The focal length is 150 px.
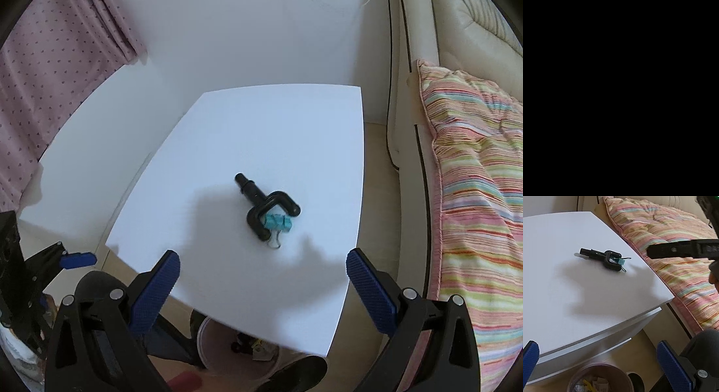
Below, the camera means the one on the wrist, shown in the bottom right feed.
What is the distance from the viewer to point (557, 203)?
768 millimetres

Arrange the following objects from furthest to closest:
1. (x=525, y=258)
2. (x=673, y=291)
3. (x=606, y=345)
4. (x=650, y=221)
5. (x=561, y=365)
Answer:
(x=650, y=221), (x=673, y=291), (x=606, y=345), (x=561, y=365), (x=525, y=258)

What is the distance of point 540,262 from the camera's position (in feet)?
0.75

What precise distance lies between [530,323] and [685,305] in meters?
0.45

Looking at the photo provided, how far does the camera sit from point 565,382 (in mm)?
492

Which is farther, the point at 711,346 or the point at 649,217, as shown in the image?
the point at 649,217

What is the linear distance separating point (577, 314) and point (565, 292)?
0.139 feet

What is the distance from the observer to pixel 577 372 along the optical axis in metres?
0.36

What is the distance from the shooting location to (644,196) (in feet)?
2.43

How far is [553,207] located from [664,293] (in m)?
0.93

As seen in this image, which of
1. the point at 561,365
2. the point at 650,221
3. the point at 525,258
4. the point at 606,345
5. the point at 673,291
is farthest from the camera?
the point at 650,221

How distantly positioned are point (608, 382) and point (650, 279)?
0.45 metres

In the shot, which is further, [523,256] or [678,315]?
[678,315]

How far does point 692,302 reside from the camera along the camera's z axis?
450 millimetres

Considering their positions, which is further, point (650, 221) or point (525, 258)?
point (650, 221)

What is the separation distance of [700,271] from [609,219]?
488 millimetres

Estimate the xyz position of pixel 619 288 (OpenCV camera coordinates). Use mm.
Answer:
(-3, -10, 250)

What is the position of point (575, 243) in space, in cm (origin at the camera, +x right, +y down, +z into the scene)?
(-9.6, -11.2, 29.4)

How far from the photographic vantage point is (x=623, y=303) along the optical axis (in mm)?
232

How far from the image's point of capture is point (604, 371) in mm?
461

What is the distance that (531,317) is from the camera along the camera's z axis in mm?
164

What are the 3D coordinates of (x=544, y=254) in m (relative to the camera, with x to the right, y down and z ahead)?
(-0.142, -0.077, 0.243)

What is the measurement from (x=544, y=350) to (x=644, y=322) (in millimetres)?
229
